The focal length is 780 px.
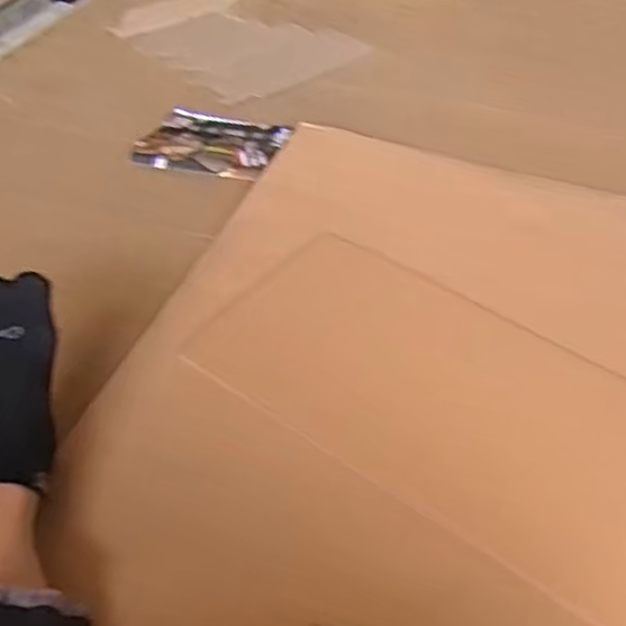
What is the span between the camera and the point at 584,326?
3.221 ft

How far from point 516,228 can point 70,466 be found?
628mm

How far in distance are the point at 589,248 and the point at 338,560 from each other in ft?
1.737

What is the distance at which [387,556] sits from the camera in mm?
766

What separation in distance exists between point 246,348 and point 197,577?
245 millimetres

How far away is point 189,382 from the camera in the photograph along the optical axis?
830 mm

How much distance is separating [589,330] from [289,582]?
1.641 feet

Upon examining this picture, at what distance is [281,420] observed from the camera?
2.736 feet

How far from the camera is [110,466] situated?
76.3cm

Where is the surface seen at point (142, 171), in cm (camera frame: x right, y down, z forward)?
(-23.3, -19.4, 107.8)

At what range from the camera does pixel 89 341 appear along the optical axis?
86.6cm

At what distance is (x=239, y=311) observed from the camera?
2.897ft

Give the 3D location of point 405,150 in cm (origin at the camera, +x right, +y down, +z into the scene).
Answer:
(13.0, -23.0, 108.7)

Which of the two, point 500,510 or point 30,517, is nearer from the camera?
point 30,517

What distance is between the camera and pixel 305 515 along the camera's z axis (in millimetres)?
796

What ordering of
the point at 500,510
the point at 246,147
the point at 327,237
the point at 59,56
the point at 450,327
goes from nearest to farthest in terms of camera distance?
the point at 500,510, the point at 450,327, the point at 327,237, the point at 246,147, the point at 59,56

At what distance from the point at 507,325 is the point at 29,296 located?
495 millimetres

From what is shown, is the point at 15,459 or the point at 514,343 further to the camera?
the point at 514,343

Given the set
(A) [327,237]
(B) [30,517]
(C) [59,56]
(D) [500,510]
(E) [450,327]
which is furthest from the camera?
(C) [59,56]

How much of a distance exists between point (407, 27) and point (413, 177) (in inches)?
18.77

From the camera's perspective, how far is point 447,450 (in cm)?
82.1

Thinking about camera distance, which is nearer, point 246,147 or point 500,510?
point 500,510

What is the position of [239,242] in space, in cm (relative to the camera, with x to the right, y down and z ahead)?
(-8.8, -8.6, 95.3)
